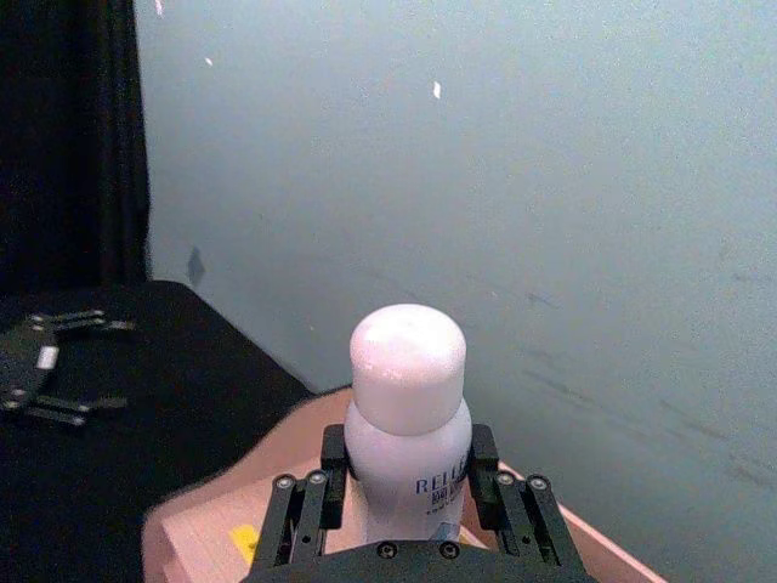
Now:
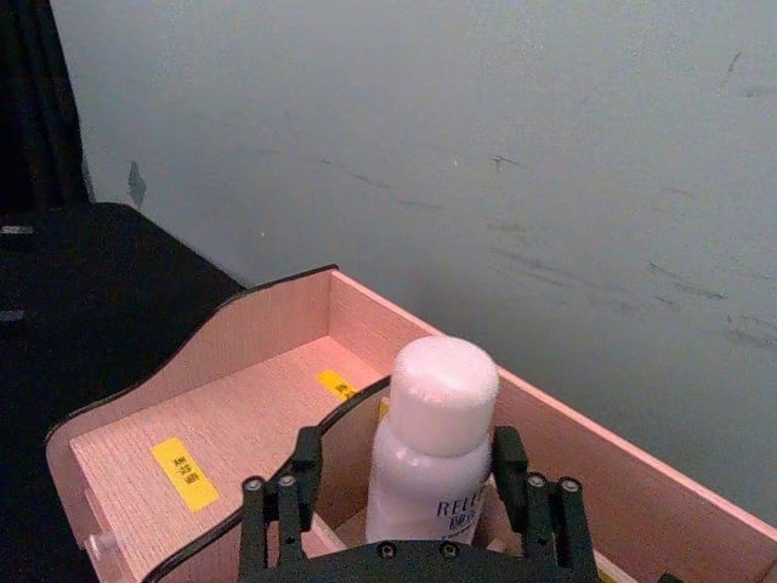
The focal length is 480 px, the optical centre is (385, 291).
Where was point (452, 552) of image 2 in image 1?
on the gripper
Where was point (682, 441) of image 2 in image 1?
[694, 562]
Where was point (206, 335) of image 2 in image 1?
[279, 433]
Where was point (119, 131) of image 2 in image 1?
[186, 221]
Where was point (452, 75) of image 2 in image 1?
[495, 225]
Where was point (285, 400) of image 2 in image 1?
hidden
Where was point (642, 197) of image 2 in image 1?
[653, 344]
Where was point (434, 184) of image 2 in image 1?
[474, 308]
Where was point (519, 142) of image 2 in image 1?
[549, 286]
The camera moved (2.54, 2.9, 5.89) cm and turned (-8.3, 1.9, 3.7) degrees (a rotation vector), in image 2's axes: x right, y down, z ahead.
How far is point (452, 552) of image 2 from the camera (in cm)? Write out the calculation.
Match in image 1: it moves with the camera, so can't triangulate
Depth ≈ 10.4 cm
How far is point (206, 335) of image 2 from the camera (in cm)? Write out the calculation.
Match in image 1: (279, 433)
Lens distortion: small
Without the rotation = (279, 433) rotated by (8.3, -1.9, -3.7) degrees = (273, 368)
Parallax in x = 273 - 206 = 67 px
Pixels from centre = 273 - 385 = -112 px
Depth = (focal length · move right - pixels from centre · move ahead) / parallax = (480 · 2.54 - (-112) · 5.89) / 67 = (1219.2 - (-659.68)) / 67 = 1878.88 / 67 = 28.0 cm
